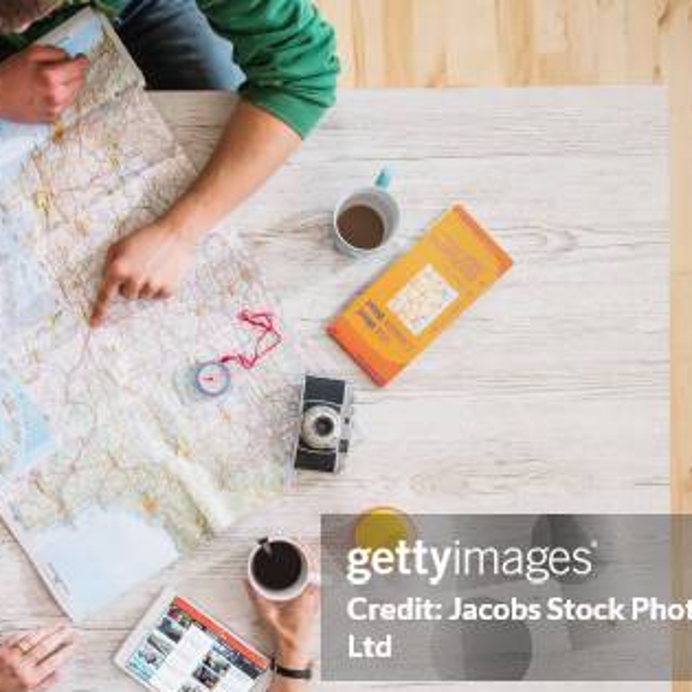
* **Distance (the white wooden table near (420,431), the white ceramic mug near (372,203)):** 0.33 m
* **distance from camera to the white ceramic mug near (372,203):** 2.12 m
* **camera range to the tablet computer near (196,664):** 2.12 m
* **d(the tablet computer near (196,664), the vintage camera near (324,425)):** 0.38 m
